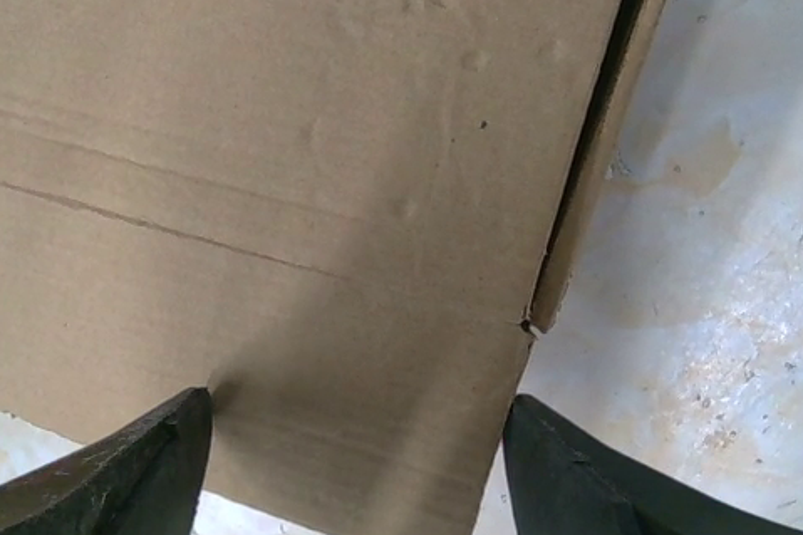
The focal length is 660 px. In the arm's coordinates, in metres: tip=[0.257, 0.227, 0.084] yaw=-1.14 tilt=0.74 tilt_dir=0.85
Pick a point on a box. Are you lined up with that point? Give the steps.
Box: pixel (282, 160)
Where the gripper would land if lowered vertically: (348, 409)
Error right in the picture ≈ -0.016 m
Error up in the picture ≈ 0.055 m
Picture right, in the arm's axes = (cos(yaw), sin(yaw)) = (cos(-1.14), sin(-1.14)) = (0.418, -0.909)
Picture up, in the arm's axes = (-sin(yaw), cos(yaw)) = (0.909, 0.418)
Move = error right × picture right + error up × picture up = -0.016 × (0.418, -0.909) + 0.055 × (0.909, 0.418) = (0.043, 0.038) m
Goal = tip + move = (0.257, 0.227) + (0.043, 0.038) = (0.300, 0.265) m
Length of the move = √(0.043² + 0.038²) = 0.057 m
Lined up (within 0.02 m)? 0.057 ≥ 0.02, so no
